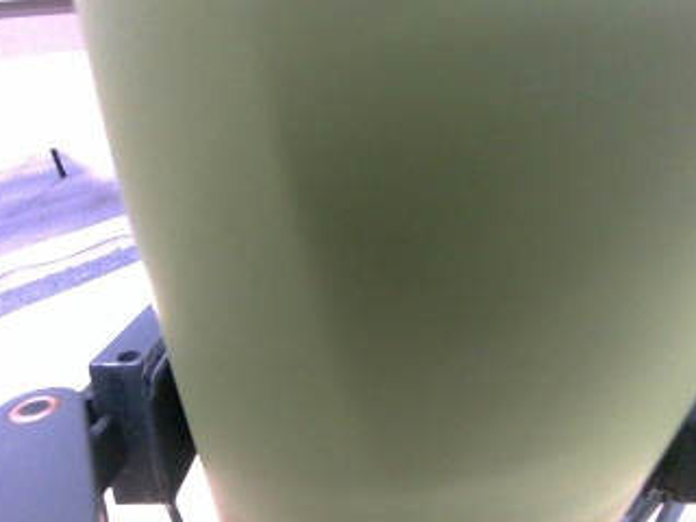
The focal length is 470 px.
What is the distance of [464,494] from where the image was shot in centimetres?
6.4

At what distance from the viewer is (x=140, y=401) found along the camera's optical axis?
7.0 centimetres

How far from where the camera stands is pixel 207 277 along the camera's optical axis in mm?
51

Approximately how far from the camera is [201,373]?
0.200 feet

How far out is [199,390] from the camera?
0.064 metres

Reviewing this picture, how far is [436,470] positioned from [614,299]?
0.104ft

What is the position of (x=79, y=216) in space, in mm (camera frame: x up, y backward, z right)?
(155, -1658, -934)

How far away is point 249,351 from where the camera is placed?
0.055 metres

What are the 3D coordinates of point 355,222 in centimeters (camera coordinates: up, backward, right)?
(0.4, -4.4, 0.1)

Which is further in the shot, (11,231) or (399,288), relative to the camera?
(11,231)

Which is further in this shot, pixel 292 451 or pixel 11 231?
pixel 11 231

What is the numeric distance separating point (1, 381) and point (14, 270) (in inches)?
55.11

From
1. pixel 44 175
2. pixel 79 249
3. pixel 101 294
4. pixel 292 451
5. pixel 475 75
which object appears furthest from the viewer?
pixel 44 175

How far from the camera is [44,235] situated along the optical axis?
1.554 meters

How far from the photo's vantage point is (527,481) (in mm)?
64

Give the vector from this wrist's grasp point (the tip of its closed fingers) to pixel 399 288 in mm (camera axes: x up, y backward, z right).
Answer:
(5, 66, -7)

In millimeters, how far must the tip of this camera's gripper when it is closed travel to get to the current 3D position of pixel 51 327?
259

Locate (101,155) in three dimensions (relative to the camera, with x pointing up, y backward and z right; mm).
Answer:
(460, -2076, -1076)

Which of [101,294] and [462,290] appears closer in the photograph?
[462,290]

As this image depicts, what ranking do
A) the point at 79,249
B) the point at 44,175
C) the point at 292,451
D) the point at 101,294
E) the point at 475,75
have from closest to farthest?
1. the point at 475,75
2. the point at 292,451
3. the point at 101,294
4. the point at 79,249
5. the point at 44,175

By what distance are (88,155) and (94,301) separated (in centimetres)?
207.4

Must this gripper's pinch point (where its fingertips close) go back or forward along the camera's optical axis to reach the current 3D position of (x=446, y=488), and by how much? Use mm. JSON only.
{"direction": "back", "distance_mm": 50}

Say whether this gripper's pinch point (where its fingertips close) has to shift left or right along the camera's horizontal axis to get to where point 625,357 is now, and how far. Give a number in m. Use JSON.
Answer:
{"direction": "right", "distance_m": 0.019}

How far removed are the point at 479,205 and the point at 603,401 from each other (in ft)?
0.107

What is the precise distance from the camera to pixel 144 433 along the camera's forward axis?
0.236 feet

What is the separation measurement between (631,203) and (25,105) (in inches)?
60.30

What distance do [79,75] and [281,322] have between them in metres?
1.516
